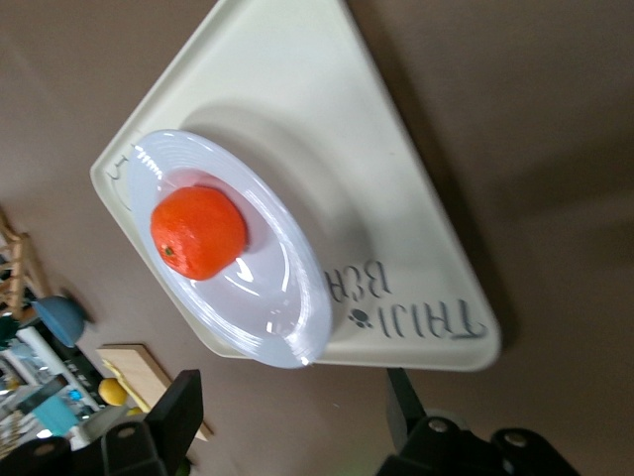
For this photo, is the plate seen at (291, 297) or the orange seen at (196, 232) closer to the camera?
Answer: The orange
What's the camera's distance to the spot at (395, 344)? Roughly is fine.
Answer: 29 cm
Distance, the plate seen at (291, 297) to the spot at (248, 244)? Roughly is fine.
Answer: 6 cm
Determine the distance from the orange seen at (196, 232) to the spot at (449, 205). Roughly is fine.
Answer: 17 cm
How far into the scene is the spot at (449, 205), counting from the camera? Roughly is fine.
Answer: 21 cm
